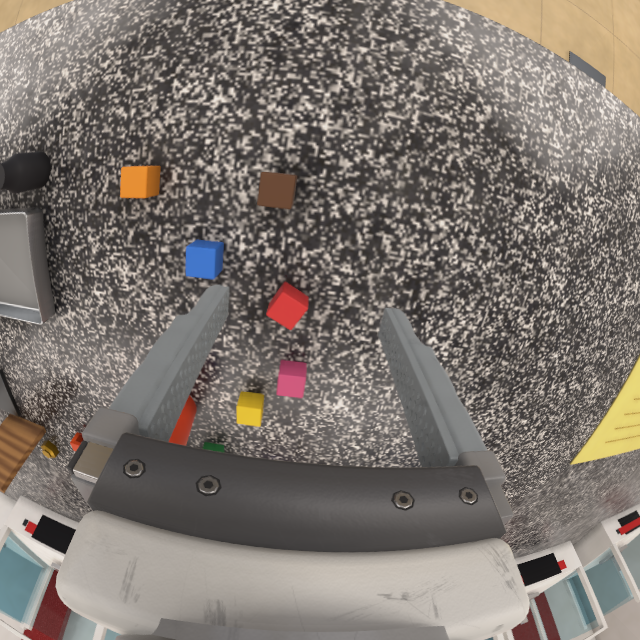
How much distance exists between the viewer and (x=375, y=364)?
0.408 metres

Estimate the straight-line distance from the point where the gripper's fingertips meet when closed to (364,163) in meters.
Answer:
0.210

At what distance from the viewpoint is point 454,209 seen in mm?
321

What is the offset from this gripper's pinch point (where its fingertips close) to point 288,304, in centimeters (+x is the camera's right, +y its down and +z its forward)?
(-2.5, -1.1, 16.5)

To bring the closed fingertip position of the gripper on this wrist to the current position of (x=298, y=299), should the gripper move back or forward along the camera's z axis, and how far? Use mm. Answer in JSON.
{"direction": "forward", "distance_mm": 169}

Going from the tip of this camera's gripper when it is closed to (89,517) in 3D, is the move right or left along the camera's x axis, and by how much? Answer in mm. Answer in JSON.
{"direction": "left", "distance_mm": 32}

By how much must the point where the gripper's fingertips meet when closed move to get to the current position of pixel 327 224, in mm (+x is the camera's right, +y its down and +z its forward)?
(15, -95, 161)

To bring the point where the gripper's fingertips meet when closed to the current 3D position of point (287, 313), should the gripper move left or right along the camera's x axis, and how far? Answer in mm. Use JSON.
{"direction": "left", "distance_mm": 27}

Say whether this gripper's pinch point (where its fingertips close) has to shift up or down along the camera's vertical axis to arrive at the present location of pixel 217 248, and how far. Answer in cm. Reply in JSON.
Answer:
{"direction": "up", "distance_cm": 6.8}

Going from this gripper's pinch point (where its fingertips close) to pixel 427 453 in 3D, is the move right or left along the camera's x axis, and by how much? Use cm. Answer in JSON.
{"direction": "right", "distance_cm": 4.1}

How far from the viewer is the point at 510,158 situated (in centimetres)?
29.1

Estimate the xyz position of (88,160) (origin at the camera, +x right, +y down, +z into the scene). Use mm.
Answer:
(-272, -188, 279)

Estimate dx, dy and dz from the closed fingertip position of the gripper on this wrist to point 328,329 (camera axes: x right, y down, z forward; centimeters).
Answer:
(1.8, 1.6, 21.6)

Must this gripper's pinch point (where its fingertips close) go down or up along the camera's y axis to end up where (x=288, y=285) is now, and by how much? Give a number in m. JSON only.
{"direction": "up", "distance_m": 0.033}

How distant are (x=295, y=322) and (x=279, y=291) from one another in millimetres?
38

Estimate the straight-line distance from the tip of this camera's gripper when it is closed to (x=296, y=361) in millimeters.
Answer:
244

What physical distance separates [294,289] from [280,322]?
0.132ft

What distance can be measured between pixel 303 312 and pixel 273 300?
0.120 ft

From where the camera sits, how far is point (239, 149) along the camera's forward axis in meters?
0.290

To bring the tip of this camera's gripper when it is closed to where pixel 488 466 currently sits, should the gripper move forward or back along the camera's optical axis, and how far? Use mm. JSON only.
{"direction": "back", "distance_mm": 94}
